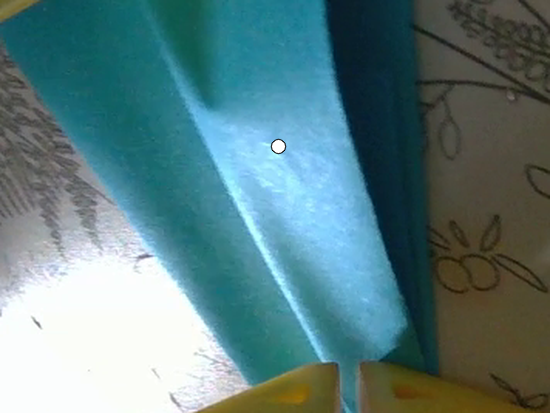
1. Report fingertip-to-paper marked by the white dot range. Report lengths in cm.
around 4.0 centimeters
